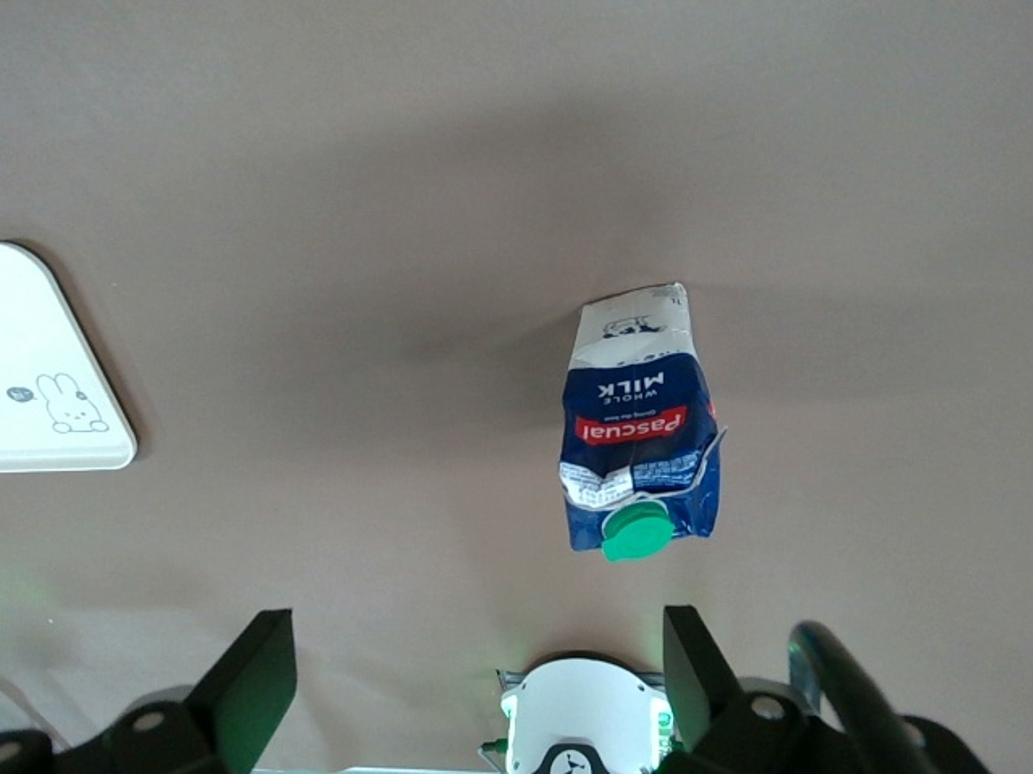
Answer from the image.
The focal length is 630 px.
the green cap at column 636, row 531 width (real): 3 cm
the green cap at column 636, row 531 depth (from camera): 29 cm
